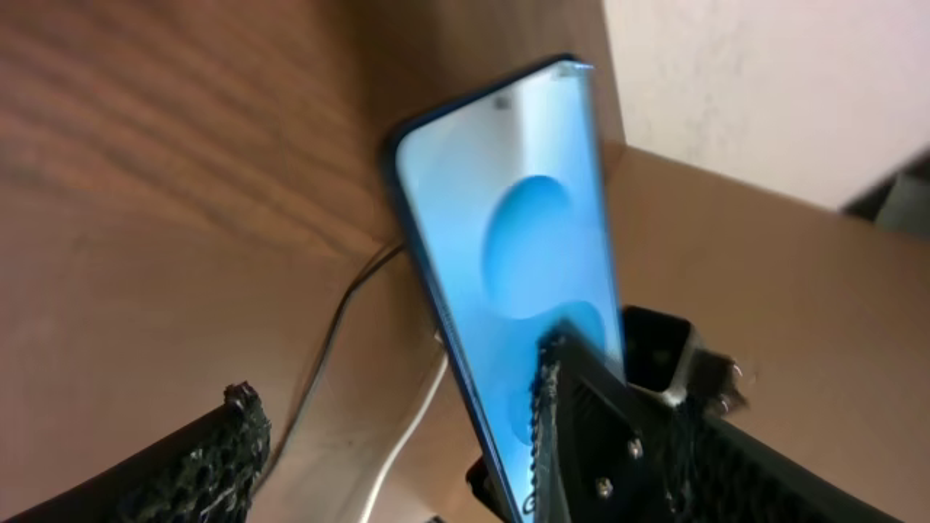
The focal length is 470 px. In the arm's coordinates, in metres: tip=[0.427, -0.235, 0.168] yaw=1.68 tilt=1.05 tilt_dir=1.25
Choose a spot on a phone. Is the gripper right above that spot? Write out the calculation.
Phone: pixel (491, 164)
Going straight down, the gripper lands at: (33, 155)
Offset right in the picture ≈ 0.057 m
Offset up in the picture ≈ 0.019 m
Picture right, in the arm's axes = (cos(yaw), sin(yaw)) = (cos(1.68), sin(1.68)) = (-0.109, 0.994)
Picture up, in the arm's axes = (-sin(yaw), cos(yaw)) = (-0.994, -0.109)
Move = offset right × picture right + offset up × picture up = 0.057 × (-0.109, 0.994) + 0.019 × (-0.994, -0.109) = (-0.025, 0.055) m
New position = tip + move = (0.427, -0.235) + (-0.025, 0.055) = (0.402, -0.180) m
Distance to move = √((-0.025)² + 0.055²) = 0.060 m
Lined up (within 0.02 m)? 0.060 ≥ 0.02, so no
